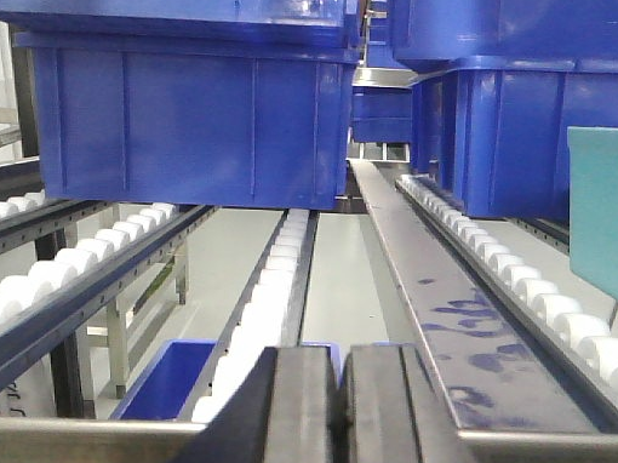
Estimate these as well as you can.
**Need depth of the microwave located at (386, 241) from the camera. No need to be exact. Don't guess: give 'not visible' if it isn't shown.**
not visible

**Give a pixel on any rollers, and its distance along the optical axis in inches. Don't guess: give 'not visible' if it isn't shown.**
(486, 255), 18 in

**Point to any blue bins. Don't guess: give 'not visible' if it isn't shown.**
(196, 109)

